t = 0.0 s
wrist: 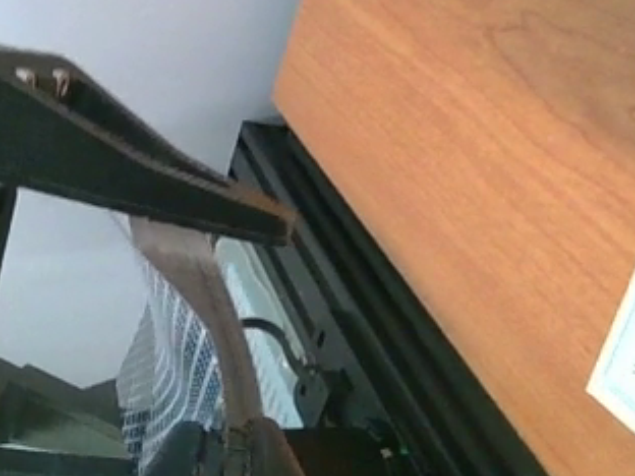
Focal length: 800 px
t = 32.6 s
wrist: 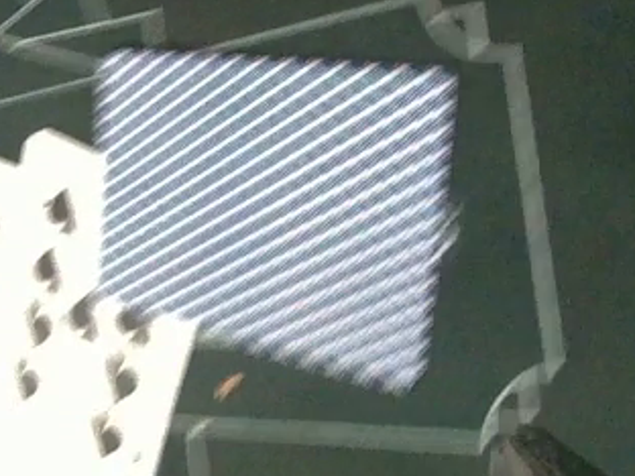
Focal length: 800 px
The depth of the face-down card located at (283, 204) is 17.1 cm.
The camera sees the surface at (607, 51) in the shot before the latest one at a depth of 27.7 cm.
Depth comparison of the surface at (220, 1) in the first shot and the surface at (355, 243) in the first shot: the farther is the surface at (220, 1) in the first shot.
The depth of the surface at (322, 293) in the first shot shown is 46.0 cm.
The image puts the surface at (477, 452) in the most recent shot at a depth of 16.1 cm.
